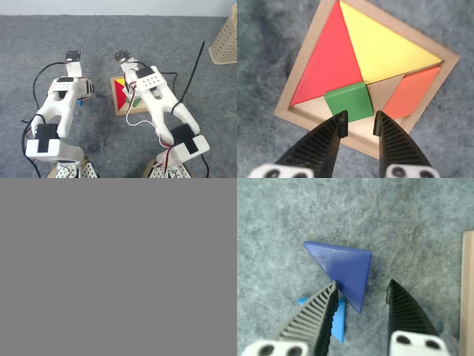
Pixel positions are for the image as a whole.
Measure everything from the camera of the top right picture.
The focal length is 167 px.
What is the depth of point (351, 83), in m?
0.148
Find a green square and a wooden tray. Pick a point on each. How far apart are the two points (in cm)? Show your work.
Green square: at (348, 102), depth ≈ 14.8 cm
Wooden tray: at (300, 62), depth ≈ 14.2 cm
Difference across the image ≈ 5.2 cm
Depth difference = 14.8 - 14.2 = 0.6 cm
Distance = √(difference across the image² + depth difference²) = √(5.2² + 0.6²) = 5.2 cm
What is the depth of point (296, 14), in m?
0.138
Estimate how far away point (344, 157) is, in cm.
17.6
